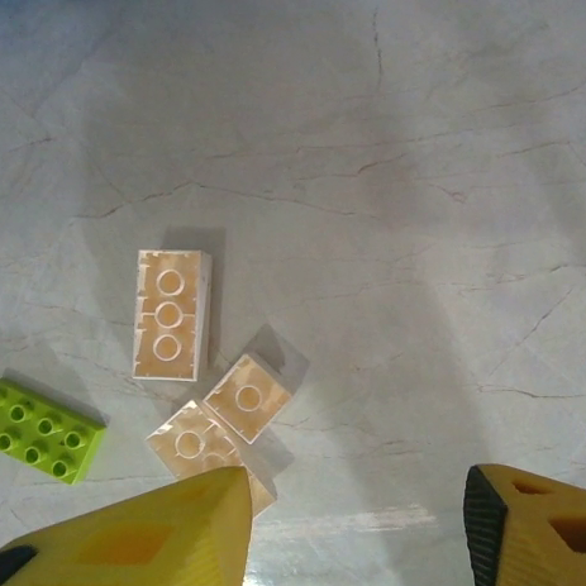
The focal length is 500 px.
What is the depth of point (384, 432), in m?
0.260
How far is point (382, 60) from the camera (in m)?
0.267
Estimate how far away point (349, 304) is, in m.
0.263
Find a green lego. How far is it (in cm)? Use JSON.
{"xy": [36, 432], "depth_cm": 25.4}
